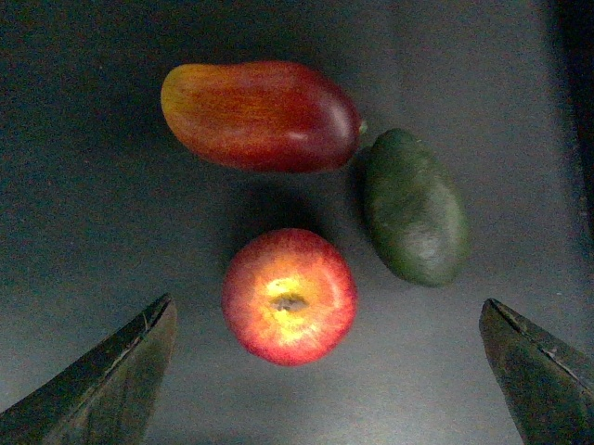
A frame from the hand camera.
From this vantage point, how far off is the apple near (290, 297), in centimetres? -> 18.4
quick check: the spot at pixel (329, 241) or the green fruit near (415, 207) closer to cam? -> green fruit near (415, 207)
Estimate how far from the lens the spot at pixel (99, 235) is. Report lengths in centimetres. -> 24.1
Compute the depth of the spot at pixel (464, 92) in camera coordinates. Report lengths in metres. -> 0.253
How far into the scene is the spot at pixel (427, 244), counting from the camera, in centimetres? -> 19.8
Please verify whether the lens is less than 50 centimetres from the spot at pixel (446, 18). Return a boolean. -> true
